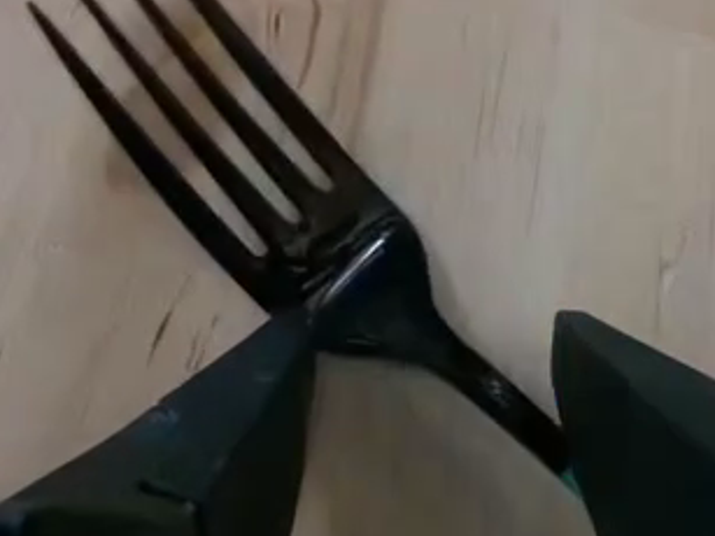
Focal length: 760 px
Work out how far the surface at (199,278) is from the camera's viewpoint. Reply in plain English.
4.3 inches from the camera.
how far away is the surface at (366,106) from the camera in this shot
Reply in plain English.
About 4.6 inches.
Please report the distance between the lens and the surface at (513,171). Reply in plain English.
Close to 4.6 inches.
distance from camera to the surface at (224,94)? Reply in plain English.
4.5 inches, roughly.
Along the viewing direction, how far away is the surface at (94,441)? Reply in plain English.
Around 4.1 inches.
